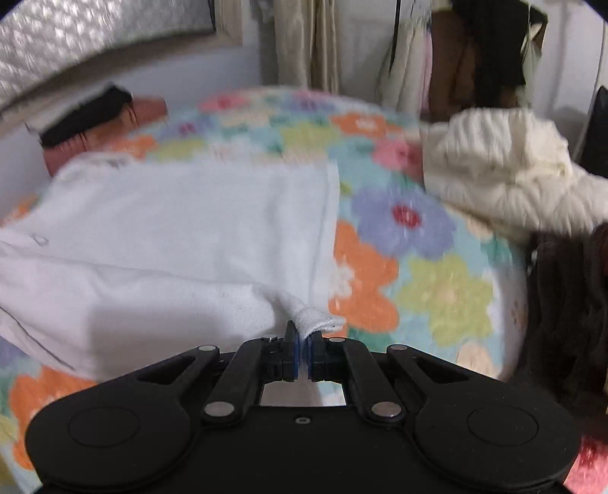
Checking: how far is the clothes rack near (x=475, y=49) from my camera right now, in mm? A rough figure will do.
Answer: 604
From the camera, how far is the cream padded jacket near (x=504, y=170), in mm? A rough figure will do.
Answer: 308
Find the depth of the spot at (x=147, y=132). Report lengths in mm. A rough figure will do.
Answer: 611
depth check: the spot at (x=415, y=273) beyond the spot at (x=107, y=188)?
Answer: no
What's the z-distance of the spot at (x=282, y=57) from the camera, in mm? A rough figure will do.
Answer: 1017
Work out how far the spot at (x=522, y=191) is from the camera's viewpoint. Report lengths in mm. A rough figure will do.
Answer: 307
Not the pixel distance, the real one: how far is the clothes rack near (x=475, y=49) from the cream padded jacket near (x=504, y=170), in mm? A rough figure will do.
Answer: 721
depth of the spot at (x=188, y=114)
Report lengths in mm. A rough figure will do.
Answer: 691
